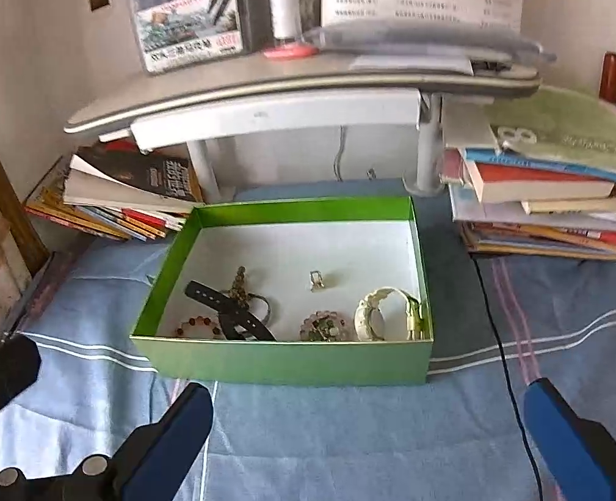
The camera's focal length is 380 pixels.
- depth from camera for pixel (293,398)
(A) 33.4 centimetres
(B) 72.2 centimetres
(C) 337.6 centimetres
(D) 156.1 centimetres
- A
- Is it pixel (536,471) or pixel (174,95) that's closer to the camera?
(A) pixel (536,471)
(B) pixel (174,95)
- A
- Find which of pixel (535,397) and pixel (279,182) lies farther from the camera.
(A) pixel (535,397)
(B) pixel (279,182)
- B
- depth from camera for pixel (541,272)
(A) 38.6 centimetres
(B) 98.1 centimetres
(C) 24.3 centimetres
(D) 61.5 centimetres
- A
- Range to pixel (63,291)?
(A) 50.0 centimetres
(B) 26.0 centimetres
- A
